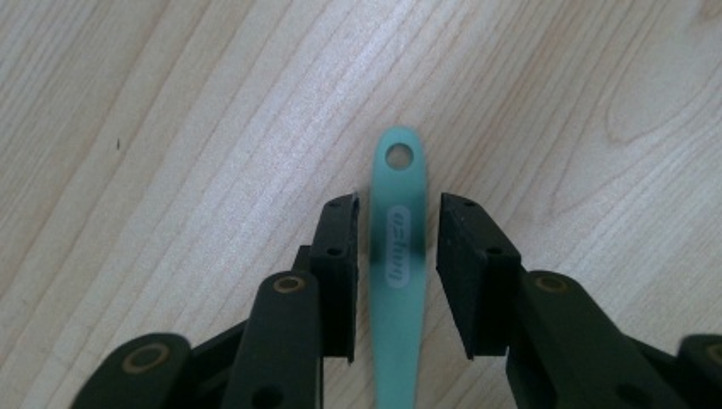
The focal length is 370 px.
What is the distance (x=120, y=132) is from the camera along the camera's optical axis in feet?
0.376

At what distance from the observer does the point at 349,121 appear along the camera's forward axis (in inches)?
4.44

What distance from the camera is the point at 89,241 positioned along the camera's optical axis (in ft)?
0.394

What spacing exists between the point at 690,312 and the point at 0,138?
0.226 m

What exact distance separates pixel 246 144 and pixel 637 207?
0.123m

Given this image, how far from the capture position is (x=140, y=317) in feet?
0.405

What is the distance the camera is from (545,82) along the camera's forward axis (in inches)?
4.31

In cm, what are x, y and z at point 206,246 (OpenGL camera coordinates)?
(-5.0, -1.3, -11.9)

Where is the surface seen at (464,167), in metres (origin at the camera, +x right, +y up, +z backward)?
(0.032, 0.011, -0.114)

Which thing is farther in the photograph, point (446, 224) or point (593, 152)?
point (593, 152)

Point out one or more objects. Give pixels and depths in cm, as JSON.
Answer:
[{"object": "mint-green handle", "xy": [397, 256], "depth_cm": 10.7}]

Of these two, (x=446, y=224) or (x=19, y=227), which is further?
(x=19, y=227)

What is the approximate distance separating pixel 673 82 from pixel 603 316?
89 mm

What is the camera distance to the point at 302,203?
0.383 ft

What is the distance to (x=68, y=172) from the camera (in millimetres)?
117

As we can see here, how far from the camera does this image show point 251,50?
11.0 centimetres
